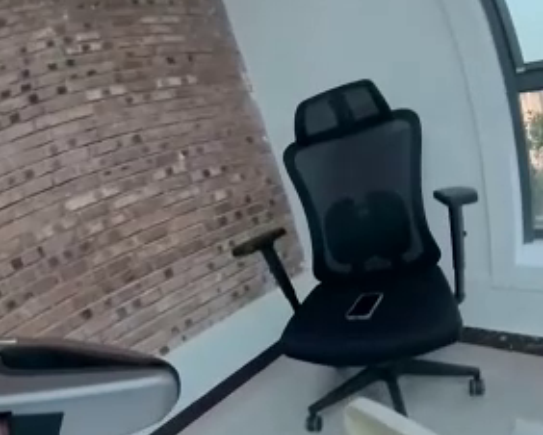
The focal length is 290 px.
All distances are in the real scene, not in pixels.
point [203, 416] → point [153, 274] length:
27.7 in.
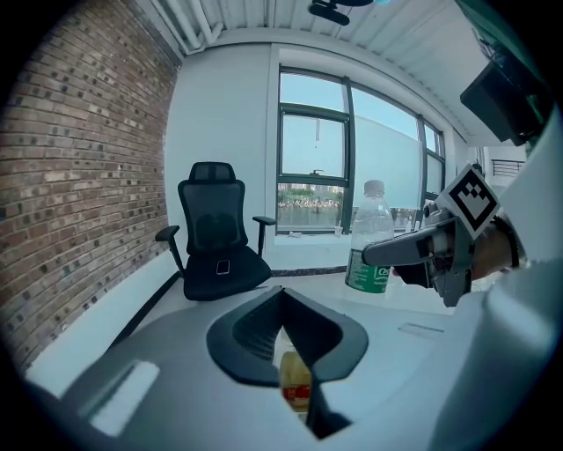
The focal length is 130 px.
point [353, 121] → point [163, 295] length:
109.3 in.
